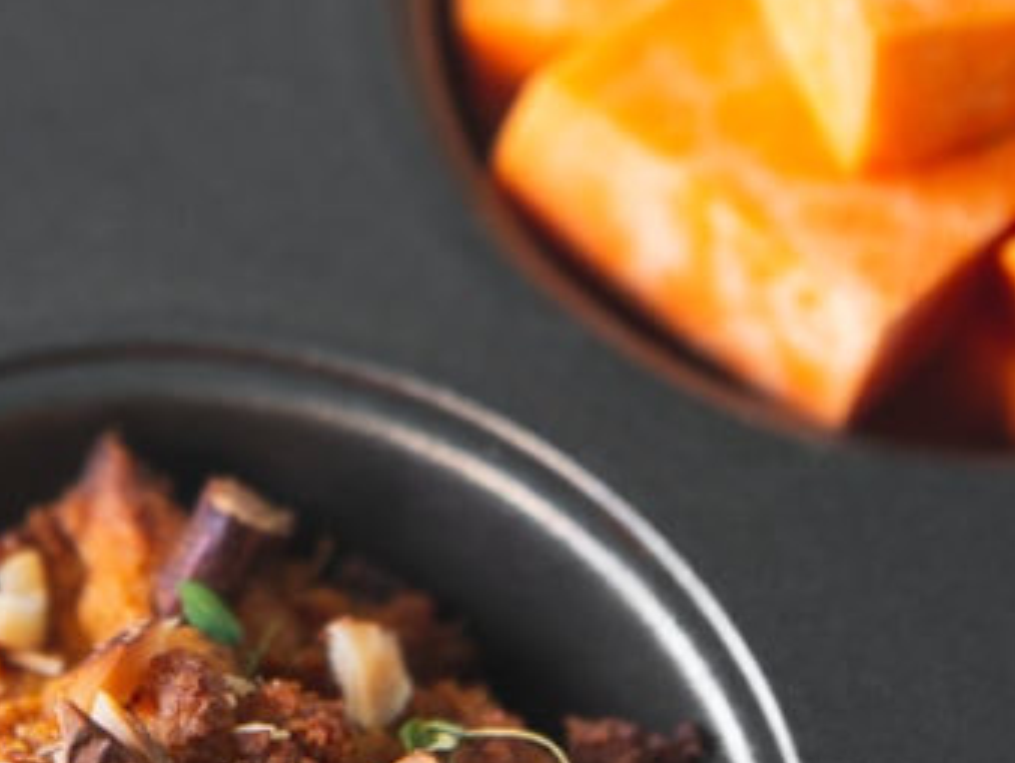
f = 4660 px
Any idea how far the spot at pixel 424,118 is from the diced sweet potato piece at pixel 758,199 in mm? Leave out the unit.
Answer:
26
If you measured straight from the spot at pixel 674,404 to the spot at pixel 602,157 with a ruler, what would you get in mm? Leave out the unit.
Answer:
18
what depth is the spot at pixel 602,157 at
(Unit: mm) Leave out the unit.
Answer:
314
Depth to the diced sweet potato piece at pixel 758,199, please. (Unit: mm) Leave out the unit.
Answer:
308
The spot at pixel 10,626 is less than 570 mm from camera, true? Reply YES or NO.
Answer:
YES.
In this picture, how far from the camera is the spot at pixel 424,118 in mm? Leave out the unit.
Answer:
321
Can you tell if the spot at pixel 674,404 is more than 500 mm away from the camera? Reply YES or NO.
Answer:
NO.
